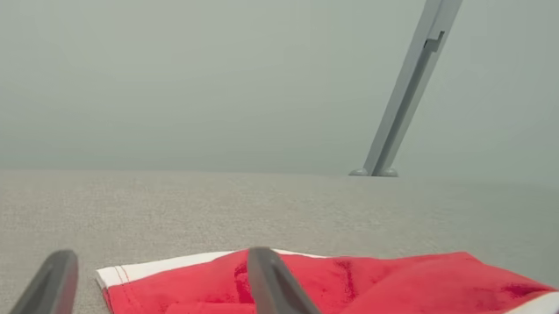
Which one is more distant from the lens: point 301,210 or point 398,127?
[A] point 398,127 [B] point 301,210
A
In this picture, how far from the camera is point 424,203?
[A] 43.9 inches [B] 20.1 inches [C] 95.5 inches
B
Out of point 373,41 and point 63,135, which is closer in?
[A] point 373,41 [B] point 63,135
B
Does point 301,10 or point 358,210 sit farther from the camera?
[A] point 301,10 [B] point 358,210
A
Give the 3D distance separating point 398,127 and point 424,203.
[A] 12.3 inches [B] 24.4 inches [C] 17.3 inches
C
